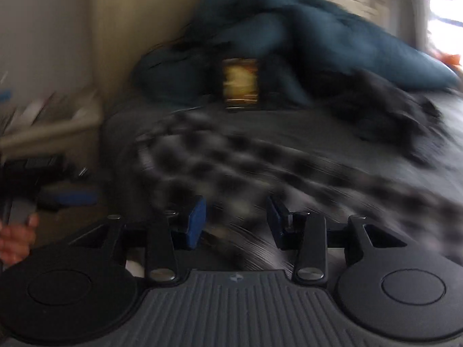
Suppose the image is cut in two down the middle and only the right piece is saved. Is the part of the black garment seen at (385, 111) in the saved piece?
Yes
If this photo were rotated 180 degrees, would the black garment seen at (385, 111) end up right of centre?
No
